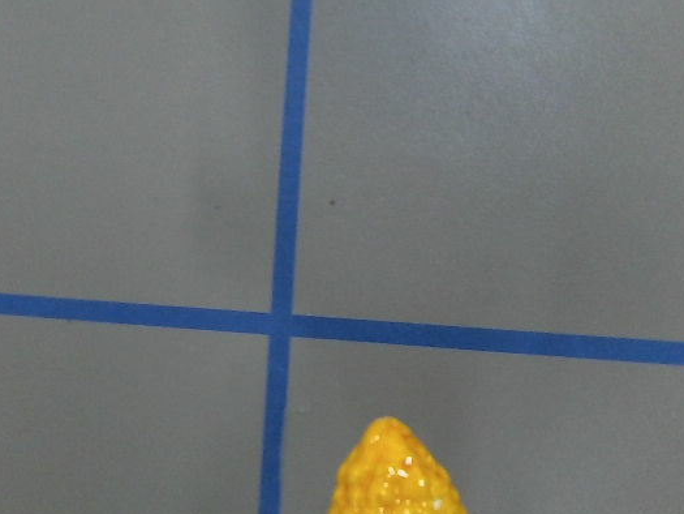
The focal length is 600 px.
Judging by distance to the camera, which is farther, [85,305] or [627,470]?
[85,305]

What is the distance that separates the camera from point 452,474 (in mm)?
267

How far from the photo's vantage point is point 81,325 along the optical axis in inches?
11.35

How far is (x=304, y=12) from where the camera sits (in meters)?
0.280

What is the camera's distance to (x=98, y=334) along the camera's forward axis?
287 mm

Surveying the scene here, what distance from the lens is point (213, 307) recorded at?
0.281 metres

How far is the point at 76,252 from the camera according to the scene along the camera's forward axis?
0.950ft

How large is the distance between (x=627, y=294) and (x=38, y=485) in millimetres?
284

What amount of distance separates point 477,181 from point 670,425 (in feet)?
0.434

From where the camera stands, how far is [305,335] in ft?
0.905

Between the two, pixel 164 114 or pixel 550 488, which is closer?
pixel 550 488

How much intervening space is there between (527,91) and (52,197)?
0.229 m

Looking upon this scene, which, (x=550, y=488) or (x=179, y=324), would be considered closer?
(x=550, y=488)

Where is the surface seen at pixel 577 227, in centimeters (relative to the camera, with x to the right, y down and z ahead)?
(10.4, -1.3, 26.4)

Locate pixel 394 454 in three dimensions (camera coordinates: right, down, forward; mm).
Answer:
(13, 48, 148)

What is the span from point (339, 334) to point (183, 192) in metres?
0.100

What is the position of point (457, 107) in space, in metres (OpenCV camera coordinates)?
(0.053, -0.068, 0.271)

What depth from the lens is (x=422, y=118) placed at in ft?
0.895

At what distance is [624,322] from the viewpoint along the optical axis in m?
0.260

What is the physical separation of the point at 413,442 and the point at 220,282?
0.152 metres

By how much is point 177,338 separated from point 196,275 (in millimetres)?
30
